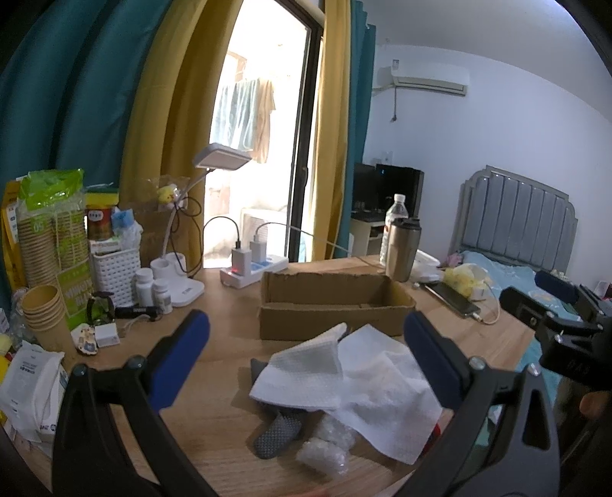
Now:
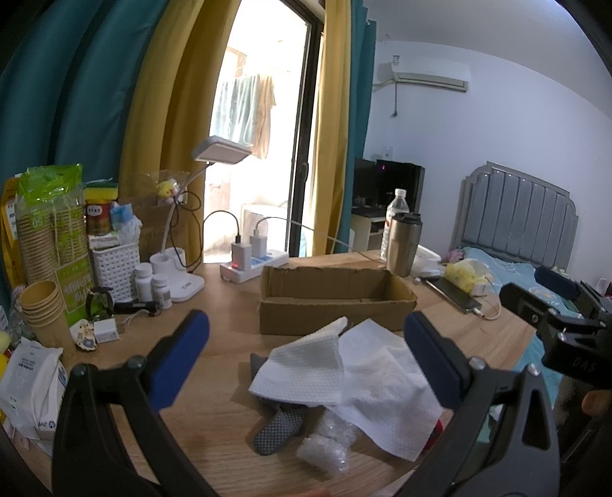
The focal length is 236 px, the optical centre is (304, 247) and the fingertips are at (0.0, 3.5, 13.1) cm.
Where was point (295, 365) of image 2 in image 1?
[295, 370]
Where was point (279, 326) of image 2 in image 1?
[279, 332]
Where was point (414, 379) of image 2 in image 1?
[412, 384]
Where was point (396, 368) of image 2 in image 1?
[394, 373]
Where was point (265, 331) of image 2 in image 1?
[265, 336]
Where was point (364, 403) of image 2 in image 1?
[363, 407]
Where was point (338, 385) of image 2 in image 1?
[337, 390]
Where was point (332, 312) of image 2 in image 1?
[331, 318]
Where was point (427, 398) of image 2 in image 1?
[425, 402]
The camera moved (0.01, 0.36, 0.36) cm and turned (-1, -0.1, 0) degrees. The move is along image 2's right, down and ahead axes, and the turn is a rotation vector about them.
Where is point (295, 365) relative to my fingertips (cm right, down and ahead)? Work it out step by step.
In image 1: (295, 370)
Lens distortion: too large to triangulate
Depth ≈ 25.0 cm
Right of the camera ≈ -1.0 cm
Down from the camera ≈ 13.8 cm
Offset = (right, down, depth) - fingertips = (-1.0, 13.8, 25.0) - (0.0, 3.5, 13.1) = (-1.0, 10.3, 11.9) cm
Would the fingertips close on that exact spot? no
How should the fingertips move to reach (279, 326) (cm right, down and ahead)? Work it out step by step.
In image 1: (279, 332)
Lens distortion: small
With the camera's turn undone = (279, 332) rotated by (1, 0.1, 0) degrees = (280, 327)
Parallax in x = 280 - 279 = 1 px, too small to triangulate
Depth ≈ 34.6 cm
Right of the camera ≈ -3.9 cm
Down from the camera ≈ 12.2 cm
Offset = (right, down, depth) - fingertips = (-3.9, 12.2, 34.6) - (0.0, 3.5, 13.1) = (-3.9, 8.7, 21.5) cm
Would the fingertips close on that exact spot? no
